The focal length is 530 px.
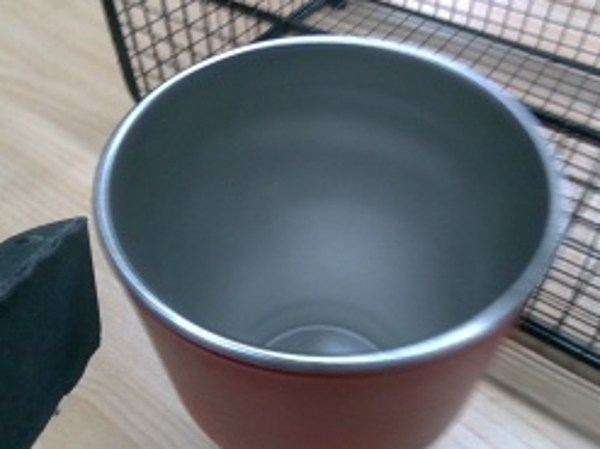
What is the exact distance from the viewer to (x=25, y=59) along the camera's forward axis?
0.36 metres

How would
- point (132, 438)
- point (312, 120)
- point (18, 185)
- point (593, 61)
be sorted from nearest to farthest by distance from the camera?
point (312, 120), point (132, 438), point (18, 185), point (593, 61)

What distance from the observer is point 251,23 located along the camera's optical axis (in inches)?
15.11

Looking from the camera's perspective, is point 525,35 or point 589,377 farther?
point 525,35

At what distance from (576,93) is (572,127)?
0.665 feet

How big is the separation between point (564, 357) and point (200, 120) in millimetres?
170

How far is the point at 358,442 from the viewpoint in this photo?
0.301 feet

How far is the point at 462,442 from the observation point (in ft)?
0.62

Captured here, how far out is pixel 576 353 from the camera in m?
0.20

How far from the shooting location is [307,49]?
0.13 meters

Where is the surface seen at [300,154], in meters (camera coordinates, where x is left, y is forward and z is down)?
(0.000, 0.154, -0.021)

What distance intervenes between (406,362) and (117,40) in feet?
0.80

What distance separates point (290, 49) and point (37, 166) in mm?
211

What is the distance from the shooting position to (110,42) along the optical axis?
0.37m

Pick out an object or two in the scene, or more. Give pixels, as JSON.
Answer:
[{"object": "red cup", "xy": [331, 275]}]

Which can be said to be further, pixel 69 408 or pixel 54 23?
pixel 54 23

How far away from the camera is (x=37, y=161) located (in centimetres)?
29.3

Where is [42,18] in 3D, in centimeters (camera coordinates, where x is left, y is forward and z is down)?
(19.5, 39.6, -15.7)
